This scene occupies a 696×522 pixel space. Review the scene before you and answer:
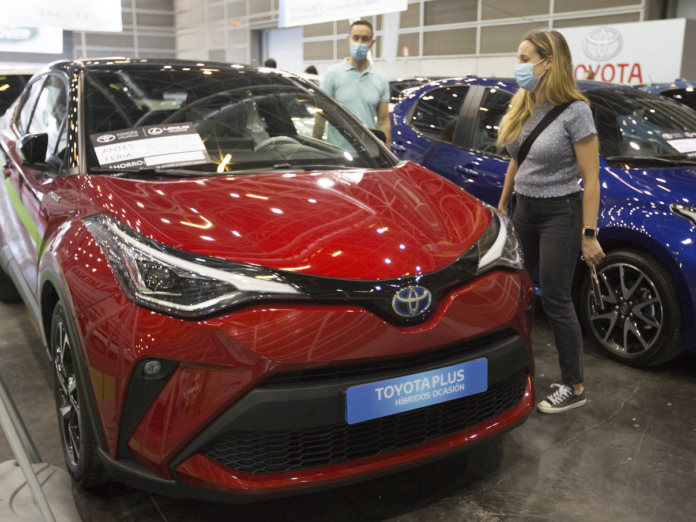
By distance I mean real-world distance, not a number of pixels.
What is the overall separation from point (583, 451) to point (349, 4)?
1030cm

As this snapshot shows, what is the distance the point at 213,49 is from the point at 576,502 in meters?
23.9

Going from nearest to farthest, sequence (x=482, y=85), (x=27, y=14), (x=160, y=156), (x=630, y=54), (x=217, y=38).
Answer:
(x=160, y=156) < (x=482, y=85) < (x=630, y=54) < (x=27, y=14) < (x=217, y=38)

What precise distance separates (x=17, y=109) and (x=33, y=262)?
4.60 ft

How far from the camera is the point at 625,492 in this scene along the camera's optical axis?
7.08ft

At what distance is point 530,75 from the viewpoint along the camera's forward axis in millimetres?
2514

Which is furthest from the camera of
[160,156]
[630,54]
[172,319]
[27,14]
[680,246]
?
[27,14]

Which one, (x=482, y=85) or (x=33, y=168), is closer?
(x=33, y=168)

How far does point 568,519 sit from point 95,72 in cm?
229

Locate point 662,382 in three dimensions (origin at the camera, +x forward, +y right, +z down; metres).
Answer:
(2.97, 1.36, 0.53)

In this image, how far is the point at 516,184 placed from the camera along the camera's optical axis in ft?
8.81

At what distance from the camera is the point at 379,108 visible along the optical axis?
4271 millimetres

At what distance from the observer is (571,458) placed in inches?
93.1

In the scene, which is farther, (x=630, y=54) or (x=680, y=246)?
(x=630, y=54)

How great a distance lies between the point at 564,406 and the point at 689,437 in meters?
0.45

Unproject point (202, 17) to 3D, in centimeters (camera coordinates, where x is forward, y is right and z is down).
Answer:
(2439, -513, -856)

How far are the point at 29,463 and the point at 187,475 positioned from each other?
1.19 ft

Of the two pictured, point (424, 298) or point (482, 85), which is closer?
point (424, 298)

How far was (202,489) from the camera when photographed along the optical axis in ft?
5.44

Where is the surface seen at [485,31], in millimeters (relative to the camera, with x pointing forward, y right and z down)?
(14591, 2916, -4855)

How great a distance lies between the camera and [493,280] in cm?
192

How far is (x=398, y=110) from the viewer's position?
4.52 metres

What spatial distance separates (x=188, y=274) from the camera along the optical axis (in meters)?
1.66
